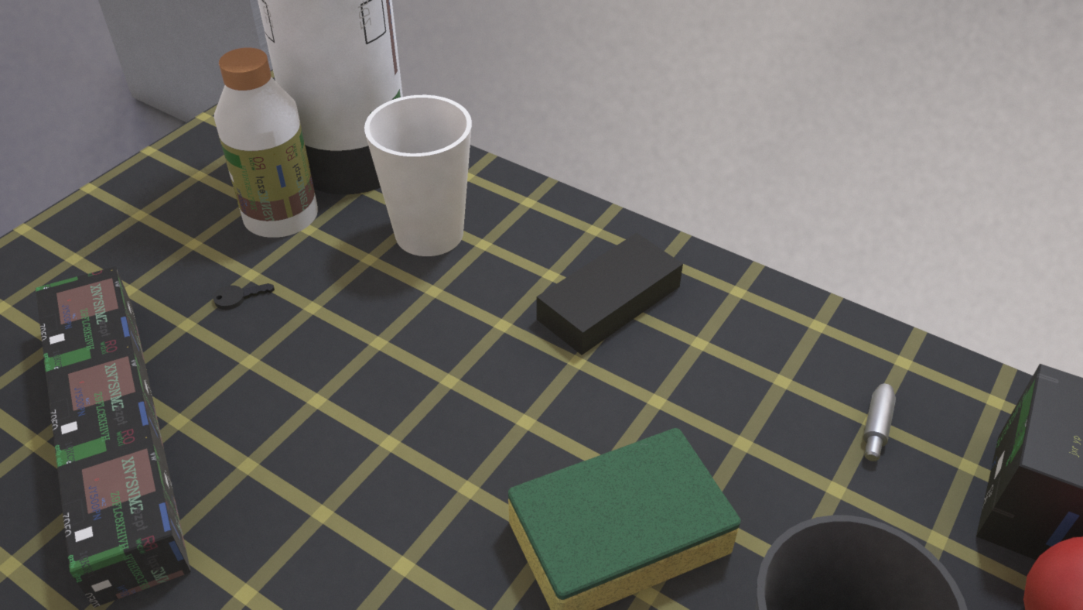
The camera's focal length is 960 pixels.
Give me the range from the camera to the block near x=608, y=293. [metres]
Depth: 0.607 m.
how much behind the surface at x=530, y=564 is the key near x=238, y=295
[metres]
Close to 0.138 m.
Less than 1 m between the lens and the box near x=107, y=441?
yes
